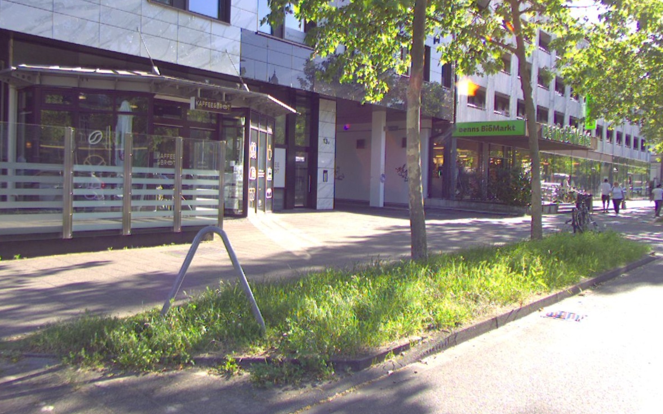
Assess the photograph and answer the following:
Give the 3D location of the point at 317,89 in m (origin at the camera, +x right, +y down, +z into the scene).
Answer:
(-0.50, -3.98, 19.82)

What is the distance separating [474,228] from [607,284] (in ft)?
24.2

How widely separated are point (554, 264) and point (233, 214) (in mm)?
9070

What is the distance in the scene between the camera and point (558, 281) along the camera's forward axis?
28.1ft

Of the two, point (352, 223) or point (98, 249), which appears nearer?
point (98, 249)

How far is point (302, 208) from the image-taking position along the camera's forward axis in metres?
20.4

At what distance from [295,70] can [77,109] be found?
828cm

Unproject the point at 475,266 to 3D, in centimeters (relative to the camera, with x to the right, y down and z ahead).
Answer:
(192, 76, 809)

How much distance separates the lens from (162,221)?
10.5 metres

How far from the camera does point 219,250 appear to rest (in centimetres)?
1002

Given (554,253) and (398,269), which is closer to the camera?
(398,269)

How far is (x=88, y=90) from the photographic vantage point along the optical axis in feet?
40.6

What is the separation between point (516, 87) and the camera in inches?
1604

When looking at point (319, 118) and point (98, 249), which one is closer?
point (98, 249)

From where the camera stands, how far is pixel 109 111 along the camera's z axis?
12.6 metres

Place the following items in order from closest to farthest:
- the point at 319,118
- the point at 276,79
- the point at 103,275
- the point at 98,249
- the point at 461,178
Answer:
the point at 103,275 < the point at 98,249 < the point at 276,79 < the point at 319,118 < the point at 461,178

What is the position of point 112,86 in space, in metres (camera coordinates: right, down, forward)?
(-5.20, -2.77, 12.66)

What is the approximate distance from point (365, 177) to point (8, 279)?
25.2m

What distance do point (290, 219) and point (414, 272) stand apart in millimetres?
9265

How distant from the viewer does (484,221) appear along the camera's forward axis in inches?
765

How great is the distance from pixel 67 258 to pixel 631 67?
1115 inches

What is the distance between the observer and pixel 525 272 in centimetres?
858

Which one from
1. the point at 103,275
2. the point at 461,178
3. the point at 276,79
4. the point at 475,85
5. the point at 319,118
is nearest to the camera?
the point at 103,275
